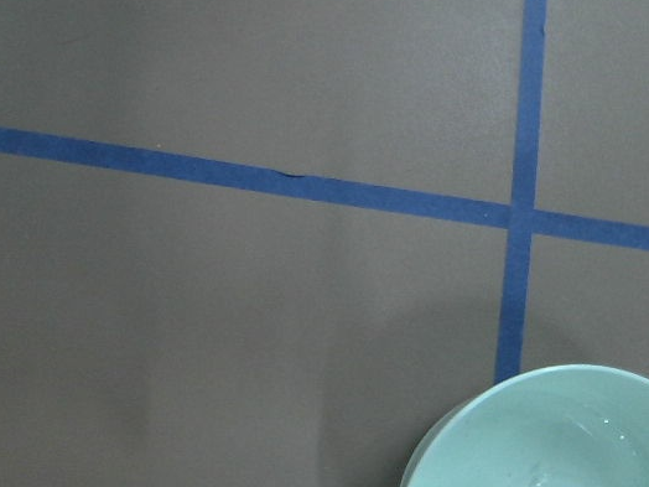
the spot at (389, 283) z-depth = 23 centimetres.
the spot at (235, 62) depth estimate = 24 centimetres.
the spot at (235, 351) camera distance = 22 centimetres.
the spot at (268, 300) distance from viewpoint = 22 centimetres.
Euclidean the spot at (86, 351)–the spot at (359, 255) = 11 centimetres.
